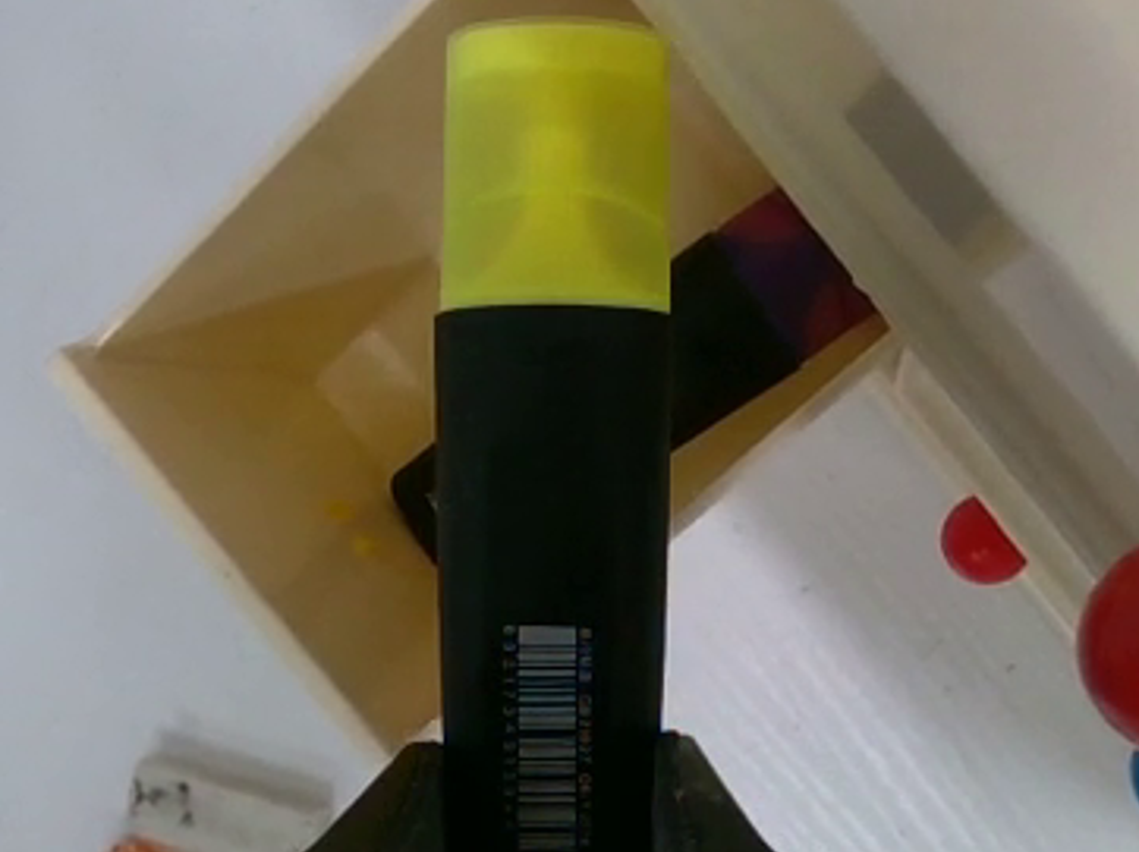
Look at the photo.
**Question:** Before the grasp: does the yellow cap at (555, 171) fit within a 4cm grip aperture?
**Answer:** Yes

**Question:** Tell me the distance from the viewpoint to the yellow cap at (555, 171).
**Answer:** Approx. 13.5cm

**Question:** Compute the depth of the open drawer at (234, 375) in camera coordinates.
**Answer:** Approx. 20.3cm

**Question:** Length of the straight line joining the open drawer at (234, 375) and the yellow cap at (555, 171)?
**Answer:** Approx. 8.8cm

